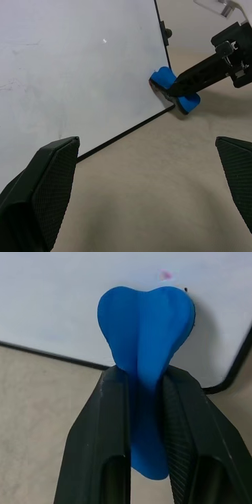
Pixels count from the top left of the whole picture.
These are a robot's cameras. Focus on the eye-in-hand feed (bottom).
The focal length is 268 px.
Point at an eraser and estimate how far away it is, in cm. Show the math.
Pixel: (146, 338)
Edge pixels: (146, 291), (146, 476)
Span in the image = 476 - 291 = 185 px
Actual span ~ 6.7 cm
Distance = focal length * actual span / span in the image = 268 * 6.7 / 185 = 9.7 cm
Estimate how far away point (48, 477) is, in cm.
12.6
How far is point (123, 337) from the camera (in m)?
0.093
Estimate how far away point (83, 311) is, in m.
0.122
